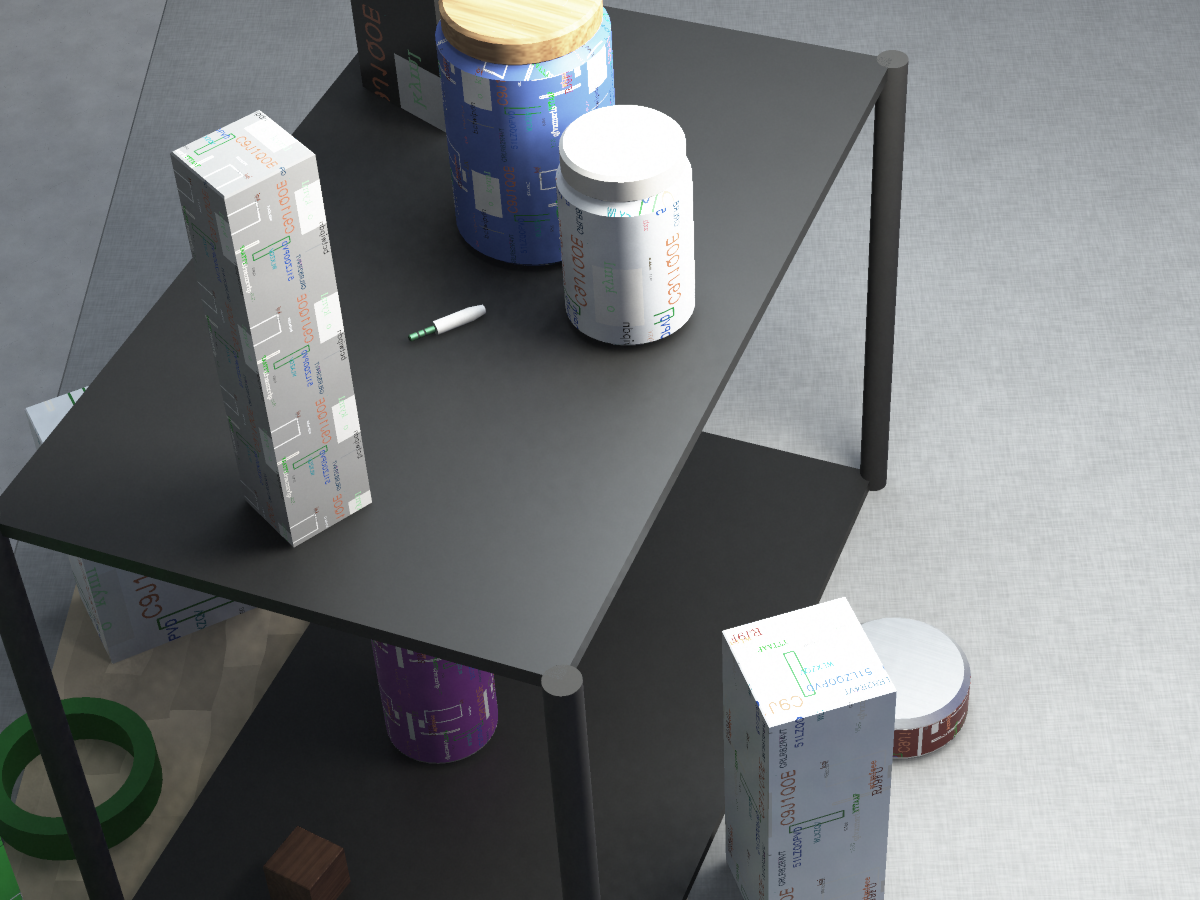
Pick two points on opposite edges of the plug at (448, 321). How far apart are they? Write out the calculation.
True size ≈ 4.1 cm
Edge pixels: (408, 338), (484, 308)
Size in the image = sqrt((484 - 408)^2 + (338 - 308)^2) = 82 px
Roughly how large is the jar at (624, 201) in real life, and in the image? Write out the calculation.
True size ≈ 11.4 cm
Edge pixels: (620, 105), (631, 345)
Size in the image = sqrt((631 - 620)^2 + (345 - 105)^2) = 240 px
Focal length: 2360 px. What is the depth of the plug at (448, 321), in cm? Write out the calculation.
Depth = focal length * true size / size in the image = 2360 * 4.1 / 82 = 118.0 cm
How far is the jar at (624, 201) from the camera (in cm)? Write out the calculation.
Depth = focal length * true size / size in the image = 2360 * 11.4 / 240 = 112.1 cm
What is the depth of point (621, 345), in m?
1.14
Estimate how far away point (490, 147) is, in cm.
113.1
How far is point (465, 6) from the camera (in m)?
1.11
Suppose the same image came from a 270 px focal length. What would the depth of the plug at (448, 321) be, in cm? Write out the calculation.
Depth = focal length * true size / size in the image = 270 * 4.1 / 82 = 13.5 cm
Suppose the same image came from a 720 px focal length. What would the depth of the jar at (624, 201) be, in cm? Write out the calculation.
Depth = focal length * true size / size in the image = 720 * 11.4 / 240 = 34.2 cm
